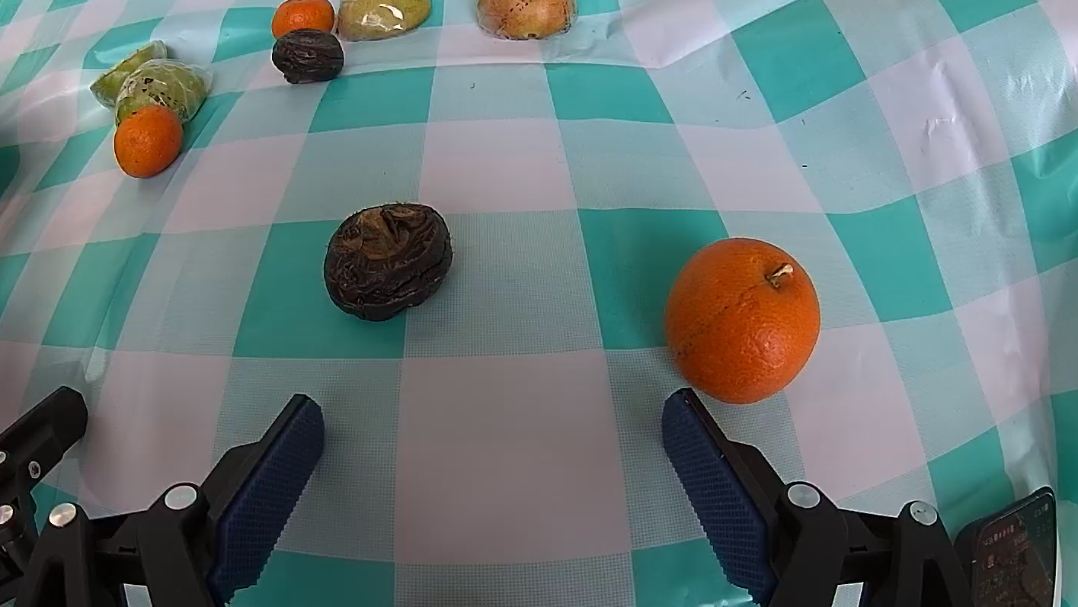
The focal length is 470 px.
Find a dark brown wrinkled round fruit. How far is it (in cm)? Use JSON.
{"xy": [391, 254], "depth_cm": 12.7}
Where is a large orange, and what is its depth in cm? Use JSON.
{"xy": [743, 316], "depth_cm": 9.8}
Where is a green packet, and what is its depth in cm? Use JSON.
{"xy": [120, 75], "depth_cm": 20.5}
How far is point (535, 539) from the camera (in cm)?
10.0
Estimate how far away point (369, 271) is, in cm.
12.5
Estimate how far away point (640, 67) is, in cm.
23.2
